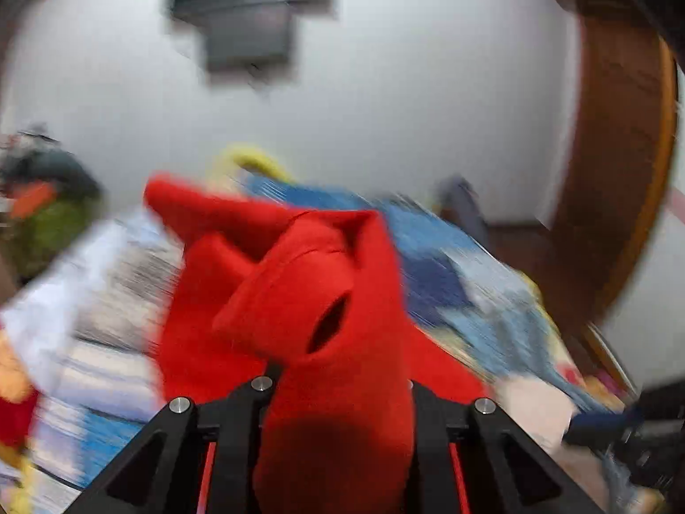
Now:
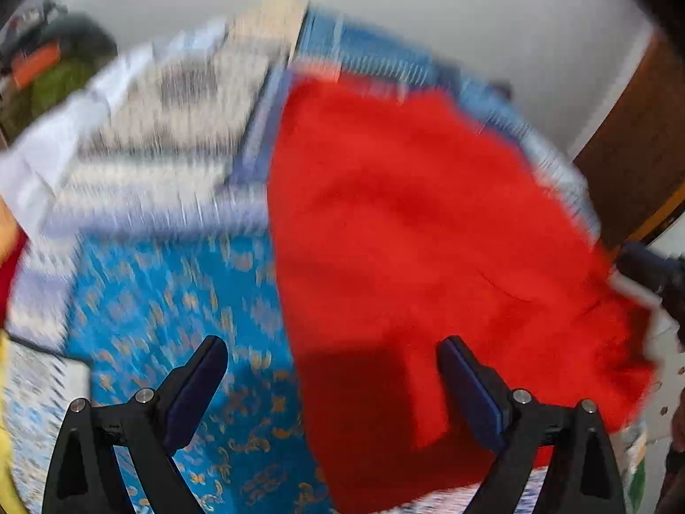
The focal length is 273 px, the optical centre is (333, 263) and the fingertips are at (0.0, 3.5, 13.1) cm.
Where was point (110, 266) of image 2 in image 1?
[108, 435]
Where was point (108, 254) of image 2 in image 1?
[104, 426]
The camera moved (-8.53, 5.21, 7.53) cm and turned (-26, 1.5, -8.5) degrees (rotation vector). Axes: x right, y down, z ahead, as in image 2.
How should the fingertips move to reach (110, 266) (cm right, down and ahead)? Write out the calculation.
In image 1: (108, 435)
Lens distortion: too large to triangulate
Depth by eye ≈ 18.4 cm
Right of the camera ≈ -20.0 cm
Down from the camera ≈ 0.3 cm
From the fingertips = (right, down, depth) - fingertips = (-20.0, 0.3, 18.4) - (0.0, 3.5, 13.1) = (-20.0, -3.2, 5.3) cm
Between the fingers? no
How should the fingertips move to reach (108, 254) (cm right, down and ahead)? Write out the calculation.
In image 1: (104, 426)
Lens distortion: too large to triangulate
Depth by eye ≈ 18.6 cm
Right of the camera ≈ -20.6 cm
Down from the camera ≈ -0.8 cm
From the fingertips = (right, down, depth) - fingertips = (-20.6, -0.8, 18.6) - (0.0, 3.5, 13.1) = (-20.6, -4.3, 5.5) cm
Between the fingers? no
